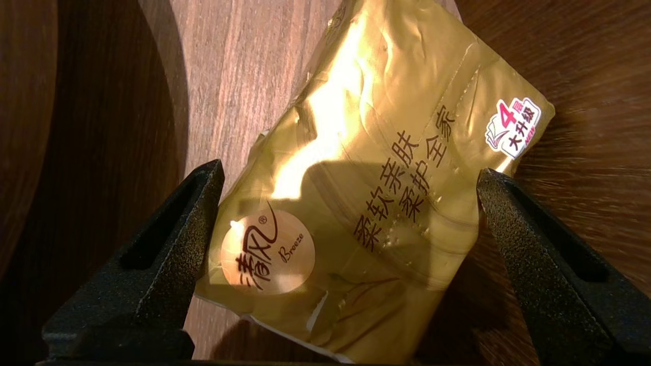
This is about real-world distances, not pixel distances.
Point (641, 325) lies at a distance from point (236, 347) of about 17.7 cm.
Relative to the camera, point (434, 287) sits at a depth of 11.7 cm.
From the viewpoint of this photo, point (235, 60) is 17.5 cm away.
As far as I can tell, point (641, 325) is 6.3 cm from the camera.
Of point (634, 145) and point (236, 347), the one in front from the camera's view is point (634, 145).
The depth of point (19, 102) is 7.9 cm.
Point (162, 139) sits 17.2 cm from the camera.
